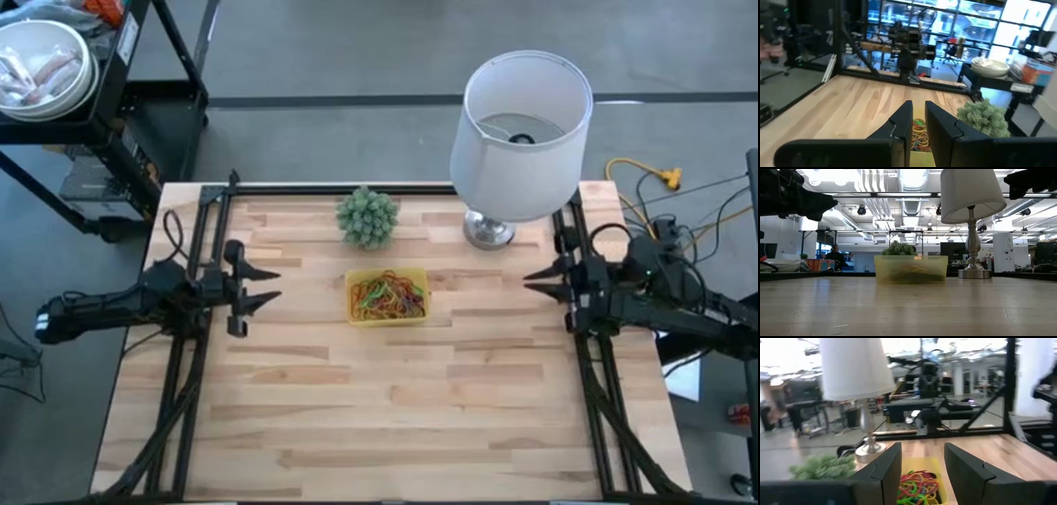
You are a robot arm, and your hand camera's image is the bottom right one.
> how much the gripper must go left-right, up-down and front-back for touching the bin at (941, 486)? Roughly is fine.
0.06 metres to the right; 0.19 metres down; 0.16 metres forward
